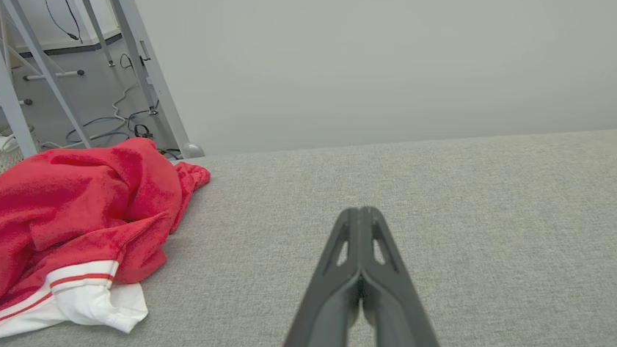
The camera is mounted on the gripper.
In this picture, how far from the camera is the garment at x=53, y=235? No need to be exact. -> 29 cm.
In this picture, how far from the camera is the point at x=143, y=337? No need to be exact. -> 26 cm.
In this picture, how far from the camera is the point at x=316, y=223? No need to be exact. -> 33 cm.
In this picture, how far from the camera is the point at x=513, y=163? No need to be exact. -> 37 cm.
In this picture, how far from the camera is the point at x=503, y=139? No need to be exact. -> 43 cm.
